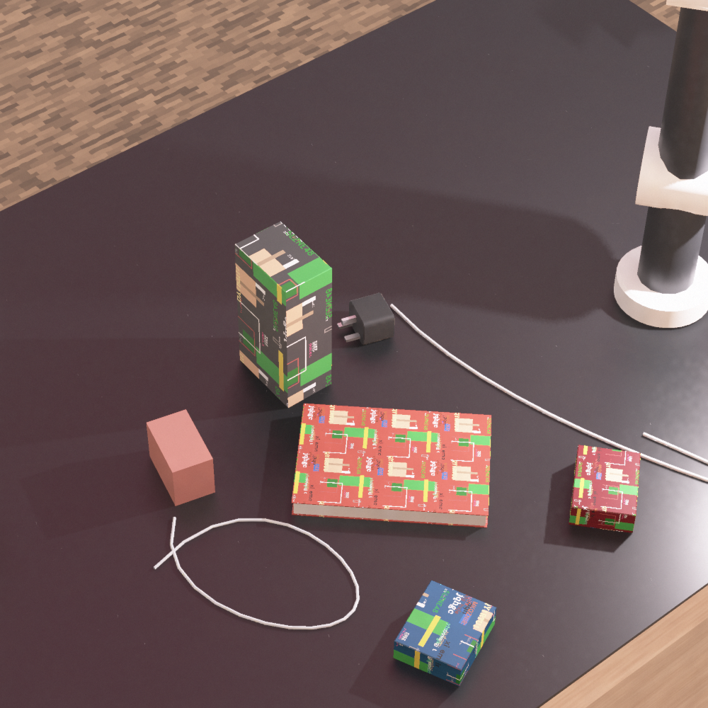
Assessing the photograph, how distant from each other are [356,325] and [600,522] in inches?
14.82

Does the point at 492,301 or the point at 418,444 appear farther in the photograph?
the point at 492,301

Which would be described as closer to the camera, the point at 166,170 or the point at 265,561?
the point at 265,561

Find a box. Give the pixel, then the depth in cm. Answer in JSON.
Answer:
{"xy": [604, 488], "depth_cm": 195.2}

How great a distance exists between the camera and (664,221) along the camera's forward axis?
6.798 feet

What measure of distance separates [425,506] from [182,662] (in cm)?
30.3

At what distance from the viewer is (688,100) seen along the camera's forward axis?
1914mm

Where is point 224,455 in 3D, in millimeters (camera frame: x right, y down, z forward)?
(-139, 109, 2016)

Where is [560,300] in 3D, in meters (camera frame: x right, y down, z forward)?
(0.241, -0.062, 2.186)

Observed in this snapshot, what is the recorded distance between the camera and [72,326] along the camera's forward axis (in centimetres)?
214.8

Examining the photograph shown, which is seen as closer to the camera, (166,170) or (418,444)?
(418,444)

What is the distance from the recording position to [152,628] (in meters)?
1.861

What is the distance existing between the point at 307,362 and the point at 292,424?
7.1cm

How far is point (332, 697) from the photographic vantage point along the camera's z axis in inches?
71.18

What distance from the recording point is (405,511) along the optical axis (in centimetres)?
194.6

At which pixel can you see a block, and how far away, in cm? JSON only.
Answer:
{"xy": [180, 457], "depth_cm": 194.2}

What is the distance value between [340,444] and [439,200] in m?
0.431

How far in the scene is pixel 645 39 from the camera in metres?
2.533

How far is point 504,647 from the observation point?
185.0 centimetres
